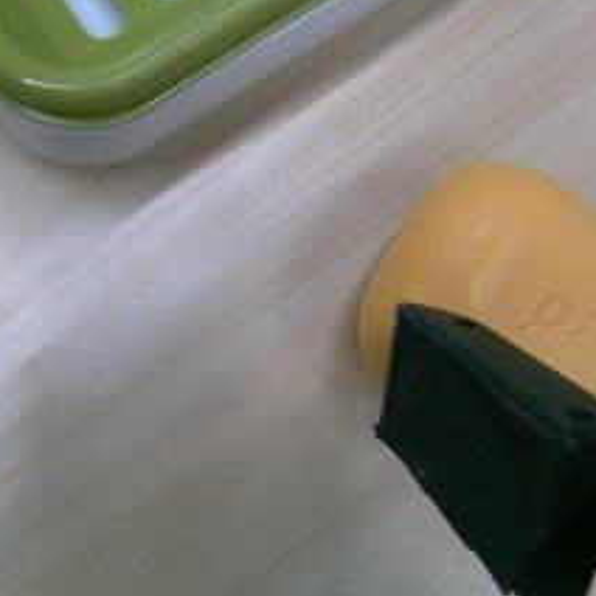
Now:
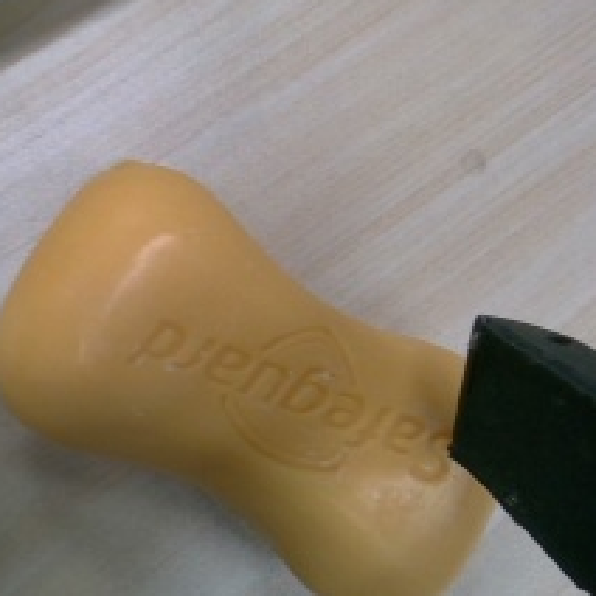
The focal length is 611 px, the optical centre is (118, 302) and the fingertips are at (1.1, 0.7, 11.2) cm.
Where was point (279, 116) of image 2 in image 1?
[585, 117]
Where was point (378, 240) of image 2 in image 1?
out of view
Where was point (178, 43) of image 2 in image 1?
[482, 58]
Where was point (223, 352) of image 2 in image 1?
out of view
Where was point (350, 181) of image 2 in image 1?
out of view
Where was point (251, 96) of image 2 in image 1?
[555, 101]
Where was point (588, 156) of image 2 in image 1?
out of view
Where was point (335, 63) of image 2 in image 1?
out of view
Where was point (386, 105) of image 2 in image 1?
out of view
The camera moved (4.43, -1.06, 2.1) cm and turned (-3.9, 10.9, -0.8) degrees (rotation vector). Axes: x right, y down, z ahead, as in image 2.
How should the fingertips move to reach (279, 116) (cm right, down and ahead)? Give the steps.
Match in image 1: (585, 117)
Lens distortion: small
Without the rotation = (585, 117) rotated by (3.9, -10.9, 0.8) degrees = (432, 100)
Disparity in x = 432 - 279 = 153 px
Pixels from centre = 432 - 118 = 314 px
Depth = (focal length * move right - pixels from centre * move ahead) / disparity = (611 * 4.43 - 314 * 2.1) / 153 = (2706.73 - 659.4) / 153 = 2047.33 / 153 = 13.4 cm
Right of the camera = (x - centre x) * depth / focal length = (279 - 118) * 13.4 / 611 = 3.5 cm
Down from the camera = (y - centre y) * depth / focal length = (116 - 302) * 13.4 / 611 = -4.1 cm
From the fingertips = (right, down, depth) - fingertips = (3.5, -4.1, 13.4) - (1.1, 0.7, 11.2) = (2.4, -4.8, 2.2) cm
If I closed now, would that point be between the fingertips? no
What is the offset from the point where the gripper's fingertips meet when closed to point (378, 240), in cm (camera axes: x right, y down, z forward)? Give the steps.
Match in image 1: out of view, so can't triangulate
Depth: about 13.2 cm
Right of the camera = (x - centre x) * depth / focal length = (378 - 118) * 13.2 / 611 = 5.6 cm
Down from the camera = (y - centre y) * depth / focal length = (240 - 302) * 13.2 / 611 = -1.3 cm
From the fingertips = (right, down, depth) - fingertips = (5.6, -1.3, 13.2) - (1.1, 0.7, 11.2) = (4.5, -2.0, 2.0) cm
If I closed now, would that point be between the fingertips? no
